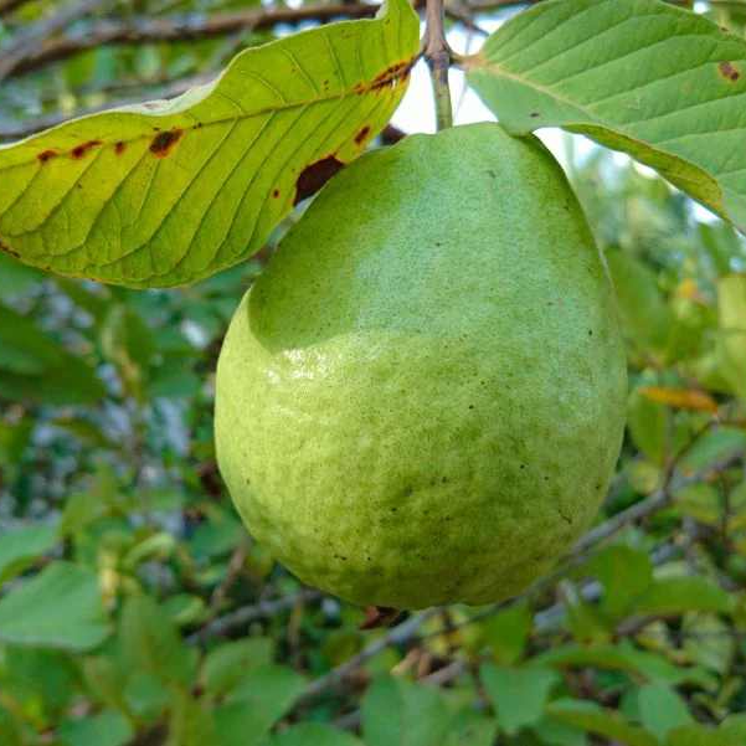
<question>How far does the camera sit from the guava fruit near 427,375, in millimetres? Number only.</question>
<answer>228</answer>
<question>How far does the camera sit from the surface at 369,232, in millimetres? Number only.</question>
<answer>244</answer>
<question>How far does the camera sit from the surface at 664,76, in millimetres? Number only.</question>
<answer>238</answer>
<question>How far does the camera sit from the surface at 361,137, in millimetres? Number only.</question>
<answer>258</answer>
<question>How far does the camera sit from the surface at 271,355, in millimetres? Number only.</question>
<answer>244</answer>
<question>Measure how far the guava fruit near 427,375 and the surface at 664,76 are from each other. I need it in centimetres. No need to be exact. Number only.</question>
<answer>7</answer>
